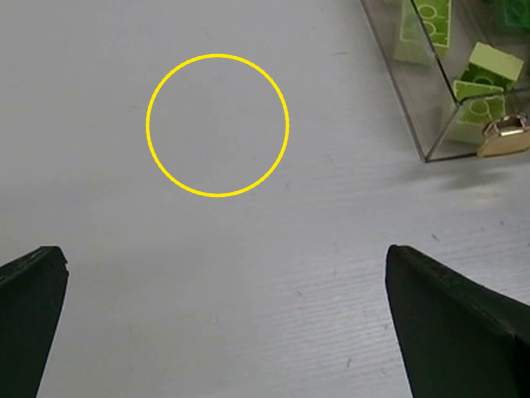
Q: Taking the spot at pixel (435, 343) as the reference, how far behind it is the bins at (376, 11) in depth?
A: My estimate is 279 millimeters.
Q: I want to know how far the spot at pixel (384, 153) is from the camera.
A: The camera is 349 millimeters from the spot at pixel (384, 153).
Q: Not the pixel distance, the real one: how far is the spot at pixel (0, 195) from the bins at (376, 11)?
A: Best guess: 285 millimeters.
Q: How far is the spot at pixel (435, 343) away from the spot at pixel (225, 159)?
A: About 242 millimeters.
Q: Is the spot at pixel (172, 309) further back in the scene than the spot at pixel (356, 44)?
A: nope
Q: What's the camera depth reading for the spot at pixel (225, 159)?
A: It's about 342 millimeters away.
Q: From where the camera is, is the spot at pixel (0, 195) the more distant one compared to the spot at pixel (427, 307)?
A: yep
